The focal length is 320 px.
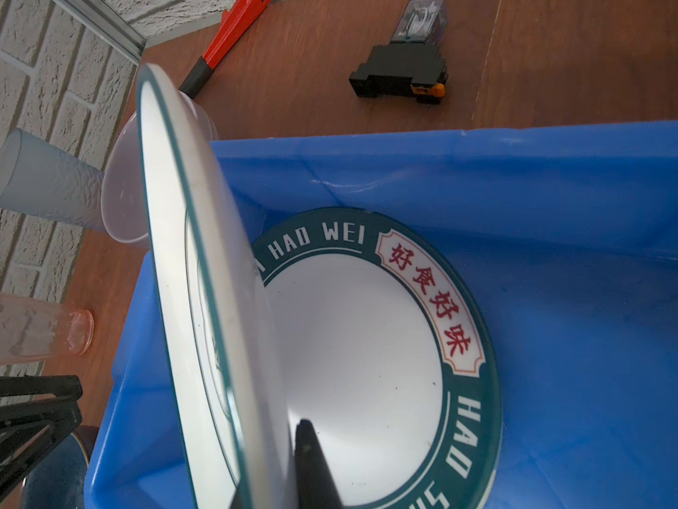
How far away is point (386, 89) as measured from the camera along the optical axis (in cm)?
27.1

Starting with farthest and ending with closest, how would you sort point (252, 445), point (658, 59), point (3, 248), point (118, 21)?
point (118, 21)
point (3, 248)
point (658, 59)
point (252, 445)

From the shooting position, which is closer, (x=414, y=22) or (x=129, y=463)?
(x=129, y=463)

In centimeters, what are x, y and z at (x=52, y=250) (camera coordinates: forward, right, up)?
(48.1, -50.2, 0.7)

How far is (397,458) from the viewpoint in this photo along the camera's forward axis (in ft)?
0.604

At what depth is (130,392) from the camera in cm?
20.0

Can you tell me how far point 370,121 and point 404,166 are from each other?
0.452ft

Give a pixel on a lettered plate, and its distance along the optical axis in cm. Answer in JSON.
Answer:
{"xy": [364, 364], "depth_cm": 20.3}

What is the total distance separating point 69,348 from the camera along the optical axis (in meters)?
0.367

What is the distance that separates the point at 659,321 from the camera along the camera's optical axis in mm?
179

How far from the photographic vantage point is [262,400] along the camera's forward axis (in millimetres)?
63

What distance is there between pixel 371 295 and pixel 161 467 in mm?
204

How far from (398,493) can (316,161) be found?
0.174m

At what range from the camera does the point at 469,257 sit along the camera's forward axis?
21.7cm

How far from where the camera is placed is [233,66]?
376 millimetres

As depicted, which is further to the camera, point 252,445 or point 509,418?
point 509,418

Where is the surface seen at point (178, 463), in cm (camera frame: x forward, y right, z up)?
(23.7, -13.0, -15.8)

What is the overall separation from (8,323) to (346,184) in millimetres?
408
